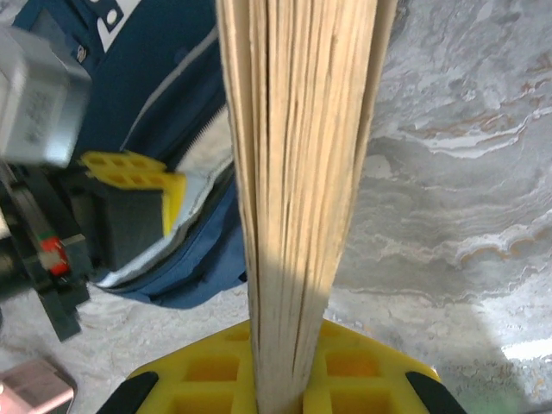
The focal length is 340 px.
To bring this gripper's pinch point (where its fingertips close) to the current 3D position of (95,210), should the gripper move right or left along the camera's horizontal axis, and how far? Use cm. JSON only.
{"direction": "left", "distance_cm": 8.3}

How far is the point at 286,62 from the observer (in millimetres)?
43

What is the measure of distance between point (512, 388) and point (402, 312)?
0.279 ft

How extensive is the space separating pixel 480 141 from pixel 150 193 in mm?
234

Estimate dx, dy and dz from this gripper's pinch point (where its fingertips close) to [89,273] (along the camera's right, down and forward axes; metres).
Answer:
(-0.080, -0.008, 0.046)

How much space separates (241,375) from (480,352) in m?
0.246

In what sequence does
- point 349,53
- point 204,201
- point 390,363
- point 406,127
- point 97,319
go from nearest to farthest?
point 349,53 → point 390,363 → point 204,201 → point 406,127 → point 97,319

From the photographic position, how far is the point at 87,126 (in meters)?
0.328

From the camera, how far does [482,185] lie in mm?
247

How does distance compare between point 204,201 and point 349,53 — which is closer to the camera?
point 349,53

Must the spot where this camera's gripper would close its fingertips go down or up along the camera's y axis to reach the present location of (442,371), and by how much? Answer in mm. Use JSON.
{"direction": "down", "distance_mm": 88}

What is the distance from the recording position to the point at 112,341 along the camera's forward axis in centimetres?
38.6

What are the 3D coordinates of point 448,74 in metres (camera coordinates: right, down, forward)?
(0.133, -0.103, 0.260)

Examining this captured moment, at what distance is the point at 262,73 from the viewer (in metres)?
0.043

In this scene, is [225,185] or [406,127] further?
[406,127]

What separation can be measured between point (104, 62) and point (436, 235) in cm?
33.2

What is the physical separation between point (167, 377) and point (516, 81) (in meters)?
0.291

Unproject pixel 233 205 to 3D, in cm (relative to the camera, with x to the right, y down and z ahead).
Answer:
(-2.8, -0.1, 21.3)

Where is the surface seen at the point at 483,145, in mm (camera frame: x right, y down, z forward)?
(153, -46, 248)

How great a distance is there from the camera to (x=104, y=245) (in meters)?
0.149

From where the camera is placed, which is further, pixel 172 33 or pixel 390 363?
pixel 172 33

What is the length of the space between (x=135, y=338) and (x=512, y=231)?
37.5cm

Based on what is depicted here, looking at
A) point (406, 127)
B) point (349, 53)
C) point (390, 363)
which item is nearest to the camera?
point (349, 53)

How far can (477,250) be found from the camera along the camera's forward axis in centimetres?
24.7

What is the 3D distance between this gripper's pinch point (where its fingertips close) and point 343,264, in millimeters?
200

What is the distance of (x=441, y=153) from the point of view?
0.260 metres

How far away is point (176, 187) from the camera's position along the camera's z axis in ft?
0.616
